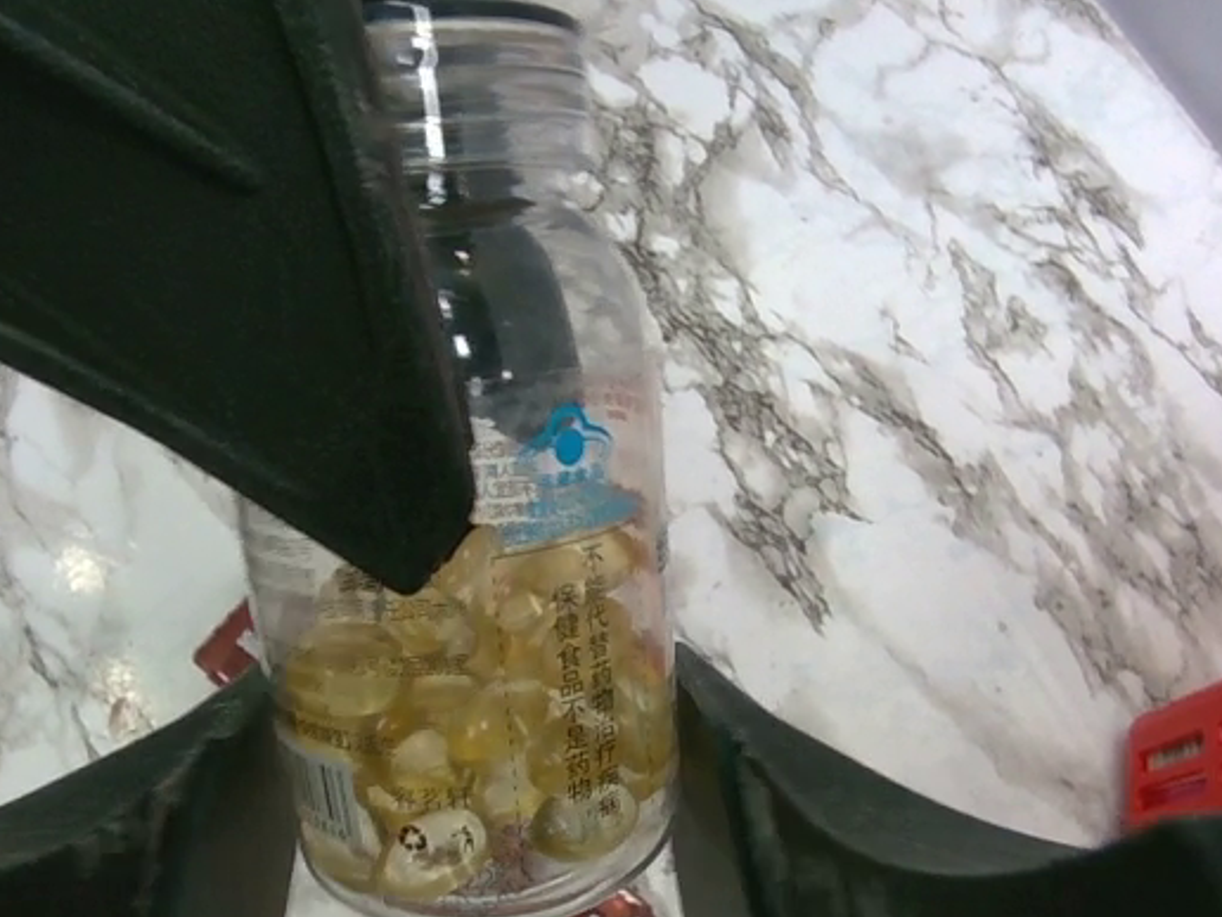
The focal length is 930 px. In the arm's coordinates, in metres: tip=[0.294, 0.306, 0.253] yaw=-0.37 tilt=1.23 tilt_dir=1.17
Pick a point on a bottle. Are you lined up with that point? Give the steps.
Bottle: at (479, 735)
Spot straight below the gripper: (482, 668)
Error right in the image ≈ -0.001 m
Error up in the image ≈ -0.017 m
Image right, in the arm's axes = (cos(yaw), sin(yaw)) = (cos(-0.37), sin(-0.37)) = (0.932, -0.362)
Image up, in the arm's axes = (-sin(yaw), cos(yaw)) = (0.362, 0.932)
Move = error right × image right + error up × image up = -0.001 × (0.932, -0.362) + (-0.017) × (0.362, 0.932) = (-0.007, -0.015) m
New position = tip + move = (0.294, 0.306) + (-0.007, -0.015) = (0.287, 0.291) m
Distance to move = √((-0.007)² + (-0.015)²) = 0.017 m
Lined up (within 0.02 m)? 0.017 < 0.02, so yes
